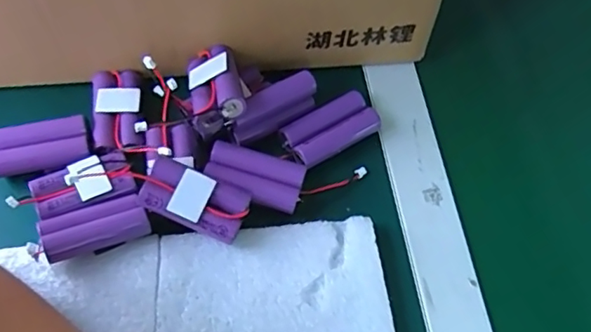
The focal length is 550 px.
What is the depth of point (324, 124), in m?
0.391
